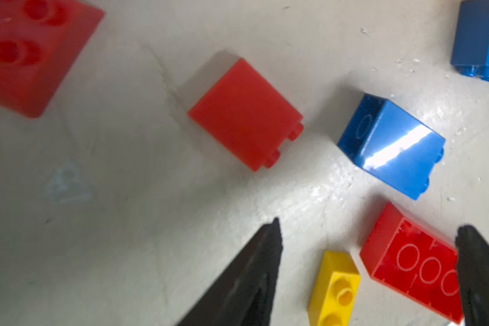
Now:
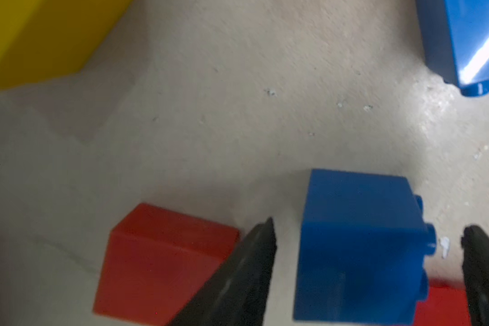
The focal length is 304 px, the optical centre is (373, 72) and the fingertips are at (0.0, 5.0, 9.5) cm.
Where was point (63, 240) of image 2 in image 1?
[165, 57]
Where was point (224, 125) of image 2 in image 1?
[327, 35]
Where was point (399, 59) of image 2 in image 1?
[438, 51]
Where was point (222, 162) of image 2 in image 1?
[313, 59]
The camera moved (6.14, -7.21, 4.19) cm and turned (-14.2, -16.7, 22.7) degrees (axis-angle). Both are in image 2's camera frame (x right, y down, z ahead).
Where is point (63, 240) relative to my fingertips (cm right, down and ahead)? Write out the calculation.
Same point in image 1: (165, 57)
Lens distortion: small
With the camera's turn undone = (165, 57) rotated by (14.2, 16.7, -22.7) degrees = (268, 45)
Parallax in x = 268 − 63 = 205 px
Pixels from centre = 268 − 373 = -105 px
Depth = (focal length × move right − pixels from centre × move ahead) ÷ parallax = (304 × 6.14 − (-105) × 4.19) ÷ 205 = (1866.56 − (-439.95)) ÷ 205 = 2306.51 ÷ 205 = 11.3 cm
Right of the camera ≈ -11.6 cm
Down from the camera ≈ 5.9 cm
Offset = (right, down, depth) − fingertips = (-11.6, 5.9, 11.3) − (0.0, 5.0, 9.5) = (-11.6, 0.9, 1.8) cm
If I closed now, would that point be between the fingertips? no
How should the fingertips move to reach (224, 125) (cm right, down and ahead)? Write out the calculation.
Same point in image 1: (327, 35)
Lens distortion: small
With the camera's turn undone = (327, 35) rotated by (14.2, 16.7, -22.7) degrees = (387, -39)
Parallax in y = -39 − 125 = -164 px
Pixels from centre = -39 − 72 = -111 px
Depth = (focal length × move down − pixels from centre × move ahead) ÷ parallax = (304 × (-7.21) − (-111) × 4.19) ÷ (-164) = (-2191.84 − (-465.09)) ÷ (-164) = -1726.75 ÷ (-164) = 10.5 cm
Right of the camera = (x − centre x) × depth ÷ focal length = (224 − 373) × 10.5 ÷ 304 = -5.1 cm
Down from the camera = (y − centre y) × depth ÷ focal length = (125 − 72) × 10.5 ÷ 304 = 1.8 cm
Offset = (right, down, depth) − fingertips = (-5.1, 1.8, 10.5) − (0.0, 5.0, 9.5) = (-5.1, -3.2, 1.0) cm
If I closed now, would that point be between the fingertips? no
